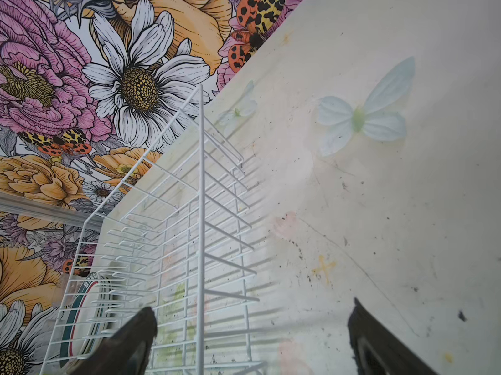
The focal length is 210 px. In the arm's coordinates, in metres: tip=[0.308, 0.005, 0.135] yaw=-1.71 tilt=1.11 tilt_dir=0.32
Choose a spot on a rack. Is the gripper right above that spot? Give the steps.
Rack: at (168, 263)
Where the gripper would land: (350, 314)
Error right in the image ≈ -0.328 m
Error up in the image ≈ 0.083 m
Image right, in the arm's axes = (cos(yaw), sin(yaw)) = (cos(-1.71), sin(-1.71)) = (-0.139, -0.990)
Image up, in the arm's axes = (-sin(yaw), cos(yaw)) = (0.990, -0.139)
Move = error right × image right + error up × image up = -0.328 × (-0.139, -0.990) + 0.083 × (0.990, -0.139) = (0.128, 0.313) m
Goal = tip + move = (0.308, 0.005) + (0.128, 0.313) = (0.436, 0.318) m
Length of the move = √(0.128² + 0.313²) = 0.338 m
Lined up (within 0.02 m)? 0.338 ≥ 0.02, so no
